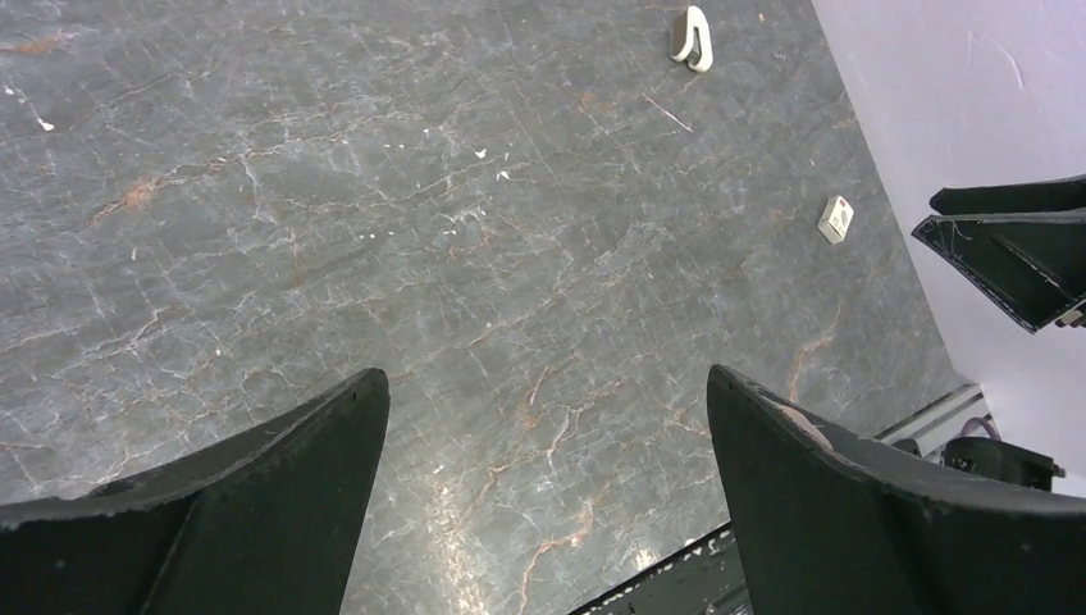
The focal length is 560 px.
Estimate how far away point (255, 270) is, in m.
0.342
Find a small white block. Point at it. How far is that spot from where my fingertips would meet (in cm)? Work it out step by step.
Where the fingertips would meet: at (544, 378), depth: about 14.9 cm
Small white block: at (835, 221), depth: about 65.3 cm
Ahead = object depth - fingertip depth = 65.3 - 14.9 = 50.4 cm
Right of the fingertips: about 33.8 cm
Down from the fingertips: about -12.3 cm
Straight-line distance = sqrt(ahead^2 + right^2 + down^2) = sqrt(50.4^2 + 33.8^2 + (-12.3)^2) = 61.9 cm
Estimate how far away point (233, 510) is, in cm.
7.7
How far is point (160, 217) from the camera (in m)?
0.325
